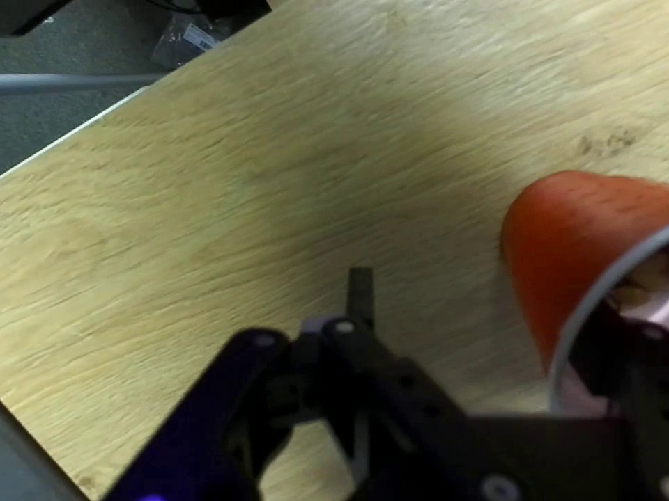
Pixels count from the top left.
dist the surface at 429,250 to the surface at 14,68 - 129.3 cm
measured depth of the surface at 486,58 - 22.2 cm
the surface at 14,68 depth value - 120.3 cm
the surface at 304,355 to the surface at 304,108 dist - 14.3 cm
the surface at 304,355 distance to camera - 12.5 cm
d(the surface at 31,316, the surface at 486,58) - 26.3 cm
viewer distance to the surface at 429,250 - 25.1 cm
